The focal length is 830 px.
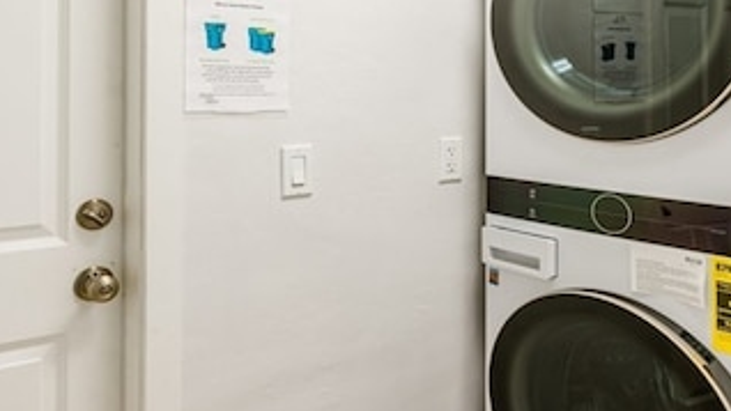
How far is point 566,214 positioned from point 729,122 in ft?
1.38

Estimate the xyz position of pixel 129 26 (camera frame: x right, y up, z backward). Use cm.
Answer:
(-44, 34, -163)

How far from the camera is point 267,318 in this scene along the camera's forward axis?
1.77 meters

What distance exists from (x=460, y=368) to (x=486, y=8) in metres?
0.89

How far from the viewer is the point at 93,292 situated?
1.63 meters

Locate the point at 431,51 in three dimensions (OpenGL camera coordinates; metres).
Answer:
(0.16, 0.36, -1.94)

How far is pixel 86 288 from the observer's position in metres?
1.63

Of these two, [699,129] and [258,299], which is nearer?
[699,129]

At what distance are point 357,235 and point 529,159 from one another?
42cm

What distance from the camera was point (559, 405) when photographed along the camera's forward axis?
1.80 m

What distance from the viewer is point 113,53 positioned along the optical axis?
64.9 inches

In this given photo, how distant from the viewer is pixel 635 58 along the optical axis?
5.06ft

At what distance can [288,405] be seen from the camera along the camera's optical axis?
1816mm

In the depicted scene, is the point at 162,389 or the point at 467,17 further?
the point at 467,17

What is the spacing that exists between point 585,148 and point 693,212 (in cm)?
28

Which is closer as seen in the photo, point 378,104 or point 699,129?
point 699,129

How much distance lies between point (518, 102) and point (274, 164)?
55 cm

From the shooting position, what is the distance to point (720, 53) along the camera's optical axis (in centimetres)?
139

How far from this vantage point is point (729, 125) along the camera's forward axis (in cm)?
140

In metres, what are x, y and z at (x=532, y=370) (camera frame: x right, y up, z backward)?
(0.37, -0.37, -1.84)

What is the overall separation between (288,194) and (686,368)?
33.9 inches
